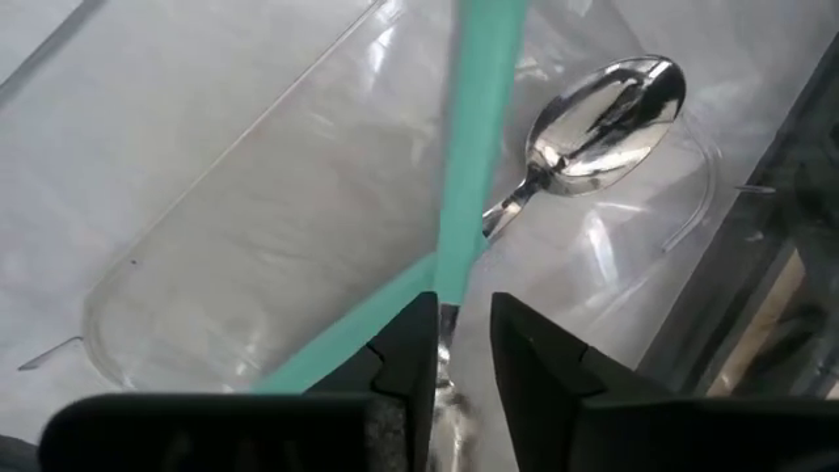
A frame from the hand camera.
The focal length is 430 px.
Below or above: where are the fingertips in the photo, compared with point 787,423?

above

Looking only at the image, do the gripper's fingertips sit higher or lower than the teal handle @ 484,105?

lower

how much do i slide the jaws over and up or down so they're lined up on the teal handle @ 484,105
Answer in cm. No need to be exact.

right by 1 centimeter; up by 5 centimeters

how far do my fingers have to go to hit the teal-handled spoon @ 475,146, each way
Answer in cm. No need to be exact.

right by 1 centimeter; up by 3 centimeters; forward by 6 centimeters

